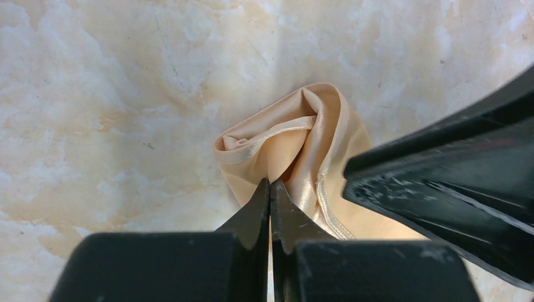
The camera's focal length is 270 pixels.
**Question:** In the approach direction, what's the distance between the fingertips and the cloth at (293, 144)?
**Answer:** 14 millimeters

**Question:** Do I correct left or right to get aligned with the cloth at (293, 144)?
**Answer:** right

